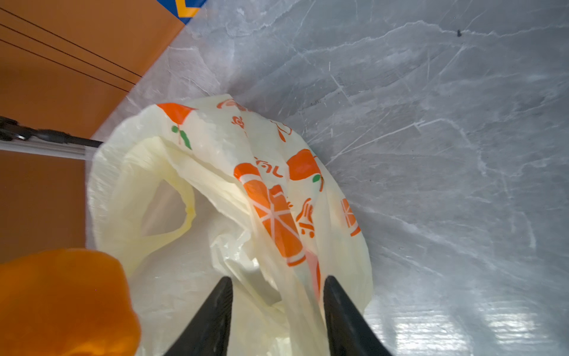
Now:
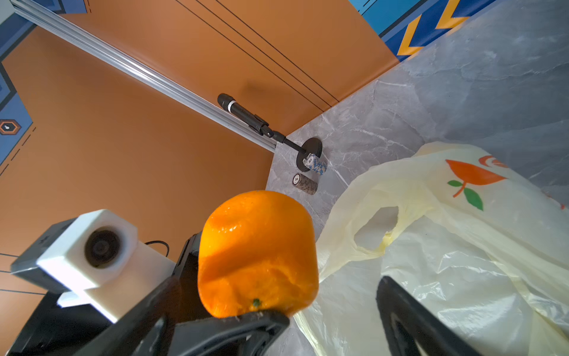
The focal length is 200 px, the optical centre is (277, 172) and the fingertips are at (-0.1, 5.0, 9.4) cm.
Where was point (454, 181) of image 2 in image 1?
[174, 127]
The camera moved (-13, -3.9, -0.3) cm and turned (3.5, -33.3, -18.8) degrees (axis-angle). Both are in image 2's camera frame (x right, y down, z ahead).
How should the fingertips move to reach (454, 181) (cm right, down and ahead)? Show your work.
Same point in image 1: (174, 127)
Lens distortion: small
With the camera's turn undone = (174, 127) rotated by (-3.5, 33.3, 18.8) degrees = (312, 134)
Shift in x = 312 - 454 = -142 px
Pixels from centre = 312 - 277 = 35 px
Depth = (focal length * move right - pixels from centre * move ahead) / shift = (200 * (-13) - 35 * (-0.3)) / (-142) = (-2600 - (-10.5)) / (-142) = -2589.5 / (-142) = 18.2 cm
Right of the camera = (x - centre x) * depth / focal length = (454 - 277) * 18.2 / 200 = 16.1 cm
Down from the camera = (y - centre y) * depth / focal length = (181 - 172) * 18.2 / 200 = 0.8 cm
From the fingertips = (right, down, depth) - fingertips = (16.1, 0.8, 18.2) - (-0.1, 5.0, 9.4) = (16.2, -4.2, 8.8) cm
Is that point where the fingertips would close? no
